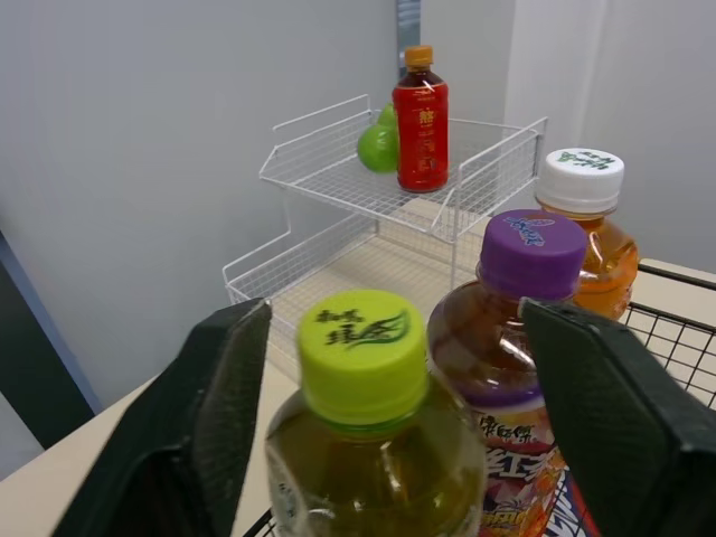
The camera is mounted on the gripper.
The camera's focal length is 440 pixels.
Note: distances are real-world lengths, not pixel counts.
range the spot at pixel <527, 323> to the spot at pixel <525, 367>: 3.7 centimetres
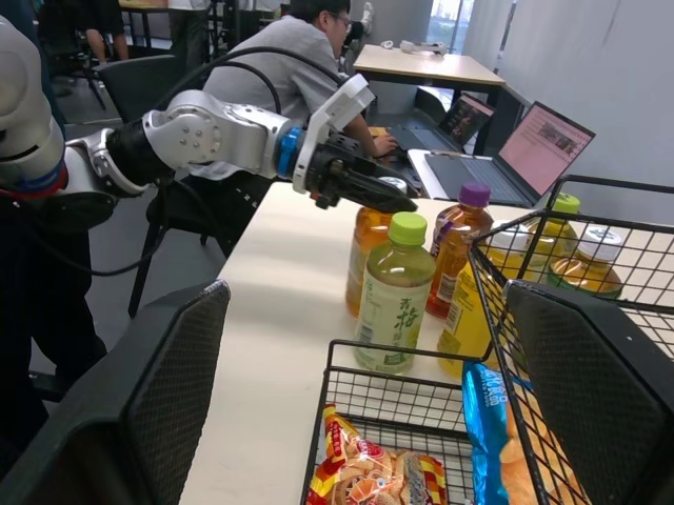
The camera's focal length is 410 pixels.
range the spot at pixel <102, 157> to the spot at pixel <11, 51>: 12.7 centimetres
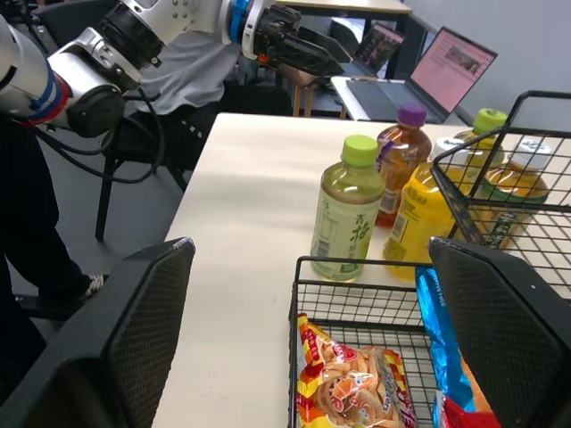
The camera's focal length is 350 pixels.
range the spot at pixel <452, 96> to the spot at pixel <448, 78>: 7.6 centimetres
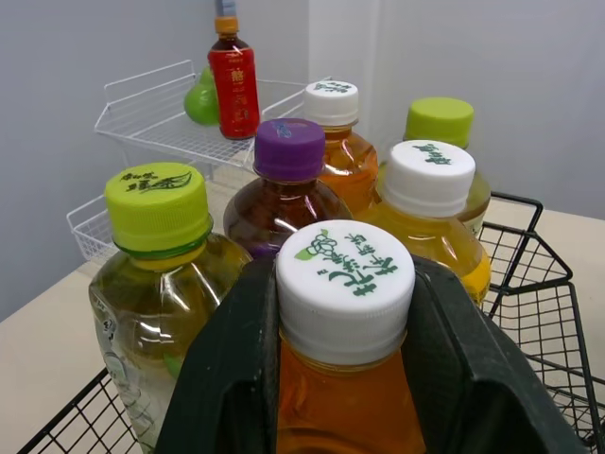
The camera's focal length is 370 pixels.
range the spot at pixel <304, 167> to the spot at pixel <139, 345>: 9.0 centimetres
